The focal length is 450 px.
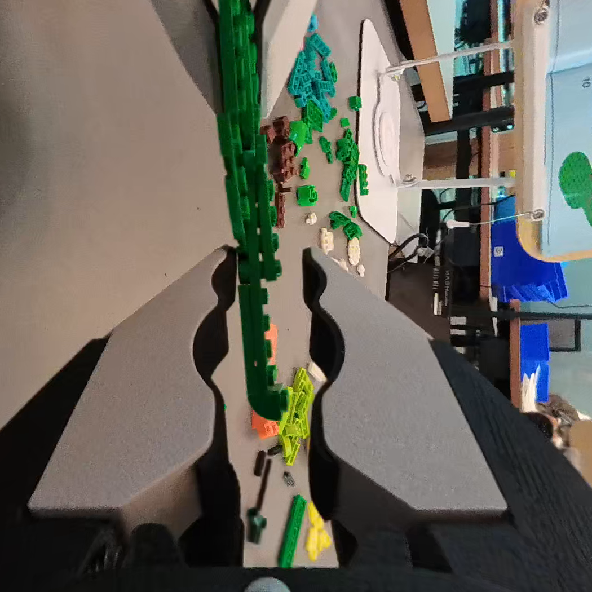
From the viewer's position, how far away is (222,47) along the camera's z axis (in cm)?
11.2

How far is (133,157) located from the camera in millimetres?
195

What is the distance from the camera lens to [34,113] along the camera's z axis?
153 millimetres

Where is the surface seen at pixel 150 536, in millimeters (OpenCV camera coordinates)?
(-19, 32, 59)

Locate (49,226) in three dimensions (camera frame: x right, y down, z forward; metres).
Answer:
(-0.090, -0.025, 0.159)

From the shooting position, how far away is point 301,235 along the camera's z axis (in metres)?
0.353

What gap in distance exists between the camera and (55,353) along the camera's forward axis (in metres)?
0.161

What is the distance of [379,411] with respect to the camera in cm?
8.0

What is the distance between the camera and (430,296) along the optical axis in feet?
2.226

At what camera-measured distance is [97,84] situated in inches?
7.00

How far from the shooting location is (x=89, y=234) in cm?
17.4
